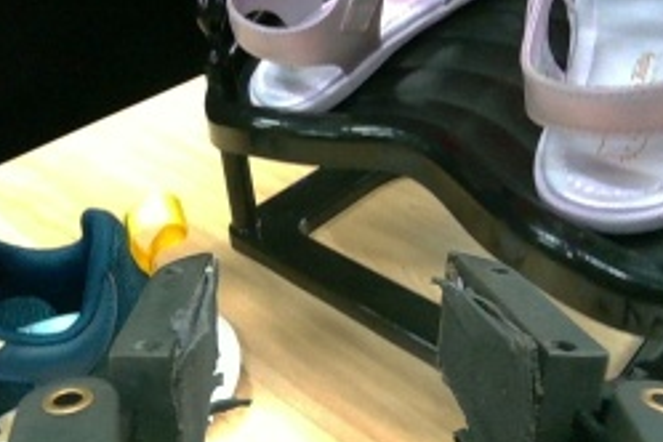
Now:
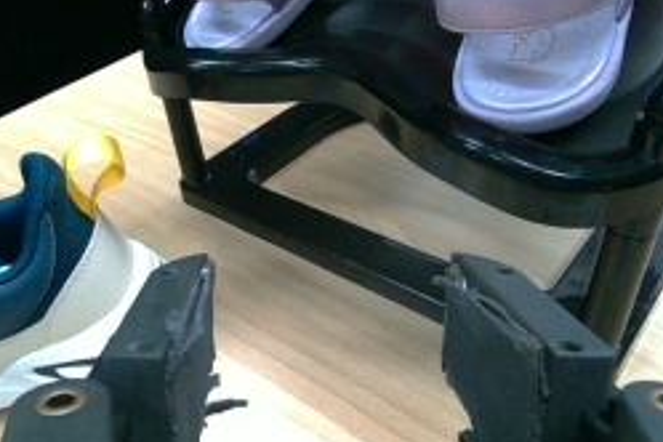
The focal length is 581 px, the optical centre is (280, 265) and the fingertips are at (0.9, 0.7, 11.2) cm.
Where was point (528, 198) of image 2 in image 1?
[604, 301]
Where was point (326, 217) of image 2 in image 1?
[377, 277]
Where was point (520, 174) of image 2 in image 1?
[598, 276]
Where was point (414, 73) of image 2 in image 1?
[488, 153]
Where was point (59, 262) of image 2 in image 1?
[119, 322]
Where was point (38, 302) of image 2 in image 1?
[95, 362]
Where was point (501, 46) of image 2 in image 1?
[589, 138]
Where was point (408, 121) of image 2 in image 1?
[481, 204]
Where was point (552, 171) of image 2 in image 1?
[635, 278]
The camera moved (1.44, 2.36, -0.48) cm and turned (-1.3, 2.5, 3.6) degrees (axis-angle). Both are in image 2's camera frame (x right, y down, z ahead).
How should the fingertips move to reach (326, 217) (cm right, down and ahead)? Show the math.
In image 1: (377, 277)
Lens distortion: small
With the camera's turn undone = (377, 277) rotated by (1.3, -2.5, -3.6) degrees = (351, 259)
Parallax in y = 259 - 217 = 42 px
Pixels from centre = 259 - 265 = -6 px
Depth = (focal length · move down - pixels from centre · move ahead) / parallax = (581 · 2.36 - (-6) · (-0.48)) / 42 = (1371.16 - 2.88) / 42 = 1368.28 / 42 = 32.6 cm
Right of the camera = (x - centre x) · depth / focal length = (326 - 280) · 32.6 / 581 = 2.6 cm
Down from the camera = (y - centre y) · depth / focal length = (217 - 265) · 32.6 / 581 = -2.7 cm
Offset = (right, down, depth) - fingertips = (2.6, -2.7, 32.6) - (0.9, 0.7, 11.2) = (1.7, -3.4, 21.4) cm
Between the fingers? no
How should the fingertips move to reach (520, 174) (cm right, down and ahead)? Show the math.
In image 1: (598, 276)
Lens distortion: small
With the camera's turn undone = (598, 276) rotated by (1.3, -2.5, -3.6) degrees = (566, 244)
Parallax in y = 244 - 174 = 70 px
Pixels from centre = 244 - 265 = -21 px
Depth = (focal length · move down - pixels from centre · move ahead) / parallax = (581 · 2.36 - (-21) · (-0.48)) / 70 = (1371.16 - 10.08) / 70 = 1361.08 / 70 = 19.4 cm
Right of the camera = (x - centre x) · depth / focal length = (520 - 280) · 19.4 / 581 = 8.0 cm
Down from the camera = (y - centre y) · depth / focal length = (174 - 265) · 19.4 / 581 = -3.0 cm
Offset = (right, down, depth) - fingertips = (8.0, -3.0, 19.4) - (0.9, 0.7, 11.2) = (7.1, -3.7, 8.2) cm
Between the fingers? no
